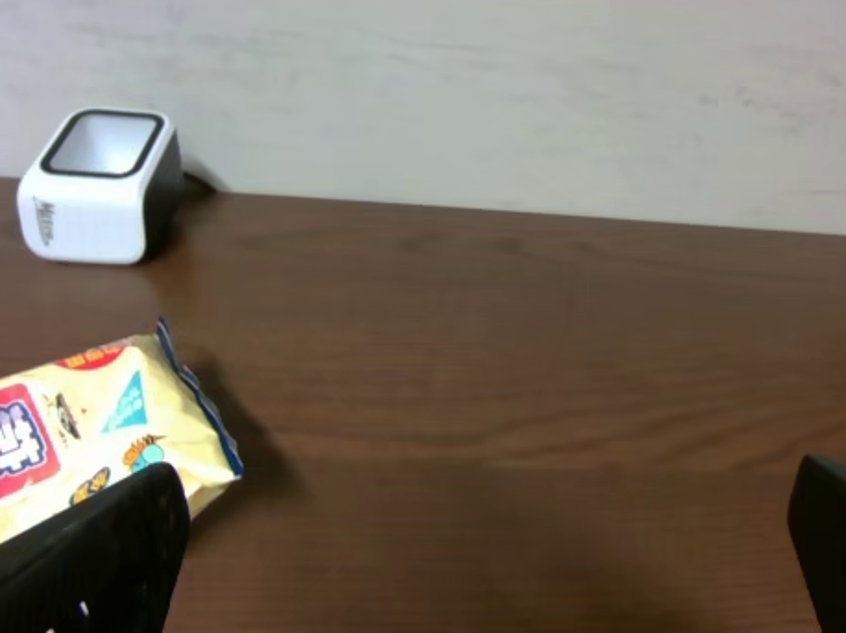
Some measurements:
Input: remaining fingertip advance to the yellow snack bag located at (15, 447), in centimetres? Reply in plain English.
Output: The fingertips would draw even with the yellow snack bag located at (15, 447) after a forward move of 11.2 cm.
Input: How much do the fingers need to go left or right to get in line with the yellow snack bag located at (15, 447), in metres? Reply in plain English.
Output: To line the gripper up with the yellow snack bag located at (15, 447), it needs to move 0.179 m to the left.
